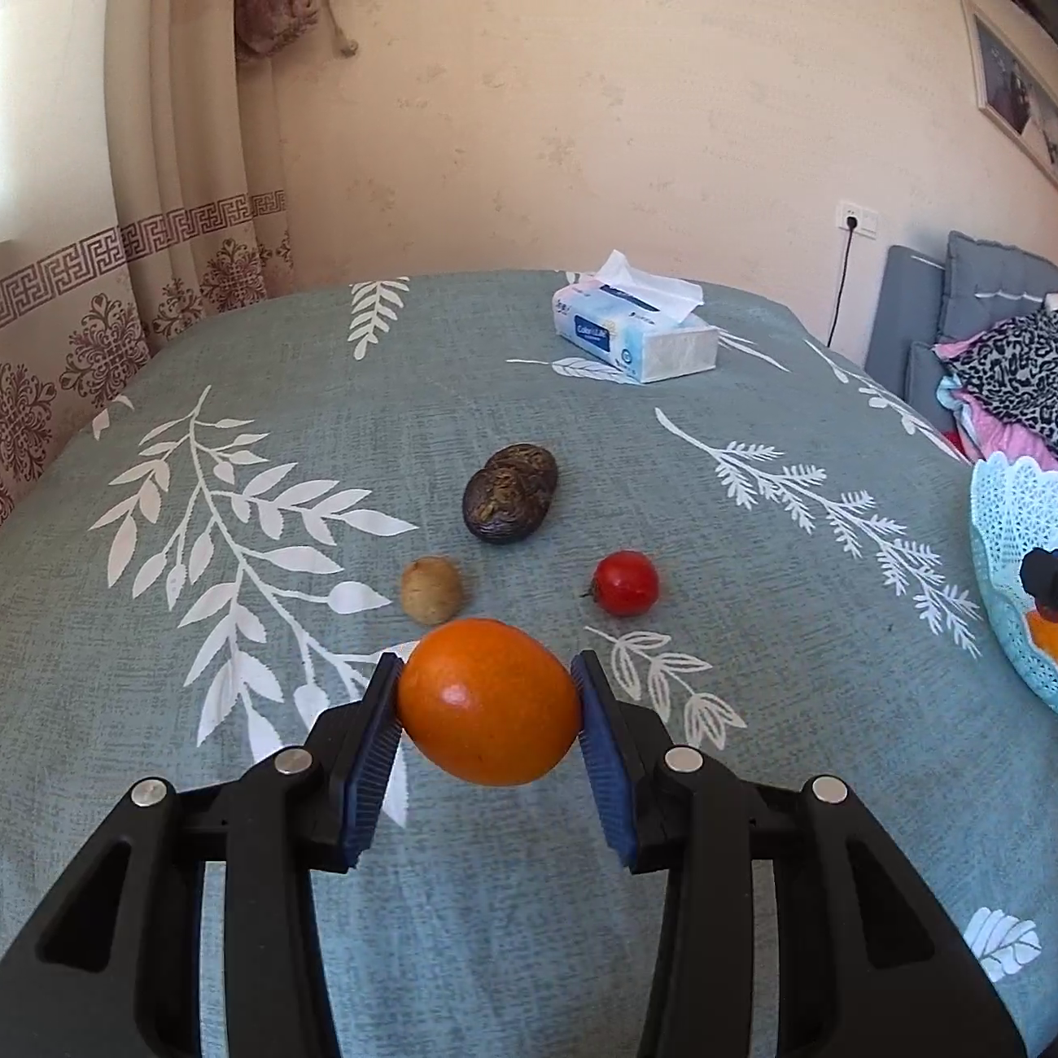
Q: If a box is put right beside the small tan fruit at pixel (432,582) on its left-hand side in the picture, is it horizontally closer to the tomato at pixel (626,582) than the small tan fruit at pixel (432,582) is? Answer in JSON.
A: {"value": "no"}
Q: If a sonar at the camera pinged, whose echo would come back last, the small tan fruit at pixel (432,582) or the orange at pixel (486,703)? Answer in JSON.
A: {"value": "the small tan fruit"}
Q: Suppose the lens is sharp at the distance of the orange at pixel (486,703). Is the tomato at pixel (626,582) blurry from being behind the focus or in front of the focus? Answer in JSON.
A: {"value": "behind the focus"}
